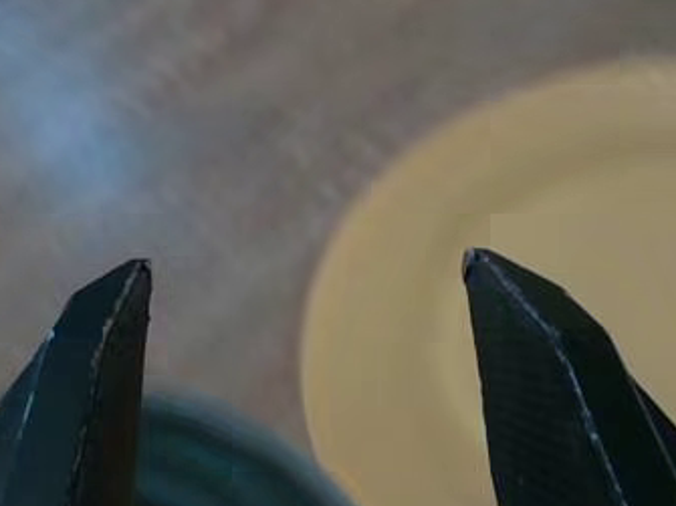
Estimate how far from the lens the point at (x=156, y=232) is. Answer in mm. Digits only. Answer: 301
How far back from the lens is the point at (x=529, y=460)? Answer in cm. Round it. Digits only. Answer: 9
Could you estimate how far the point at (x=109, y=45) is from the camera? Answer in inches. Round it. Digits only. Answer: 16
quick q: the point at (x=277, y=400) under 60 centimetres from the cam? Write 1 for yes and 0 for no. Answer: 1
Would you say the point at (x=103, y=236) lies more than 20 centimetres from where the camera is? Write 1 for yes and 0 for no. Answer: 1
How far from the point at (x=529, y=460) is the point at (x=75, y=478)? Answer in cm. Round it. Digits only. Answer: 5
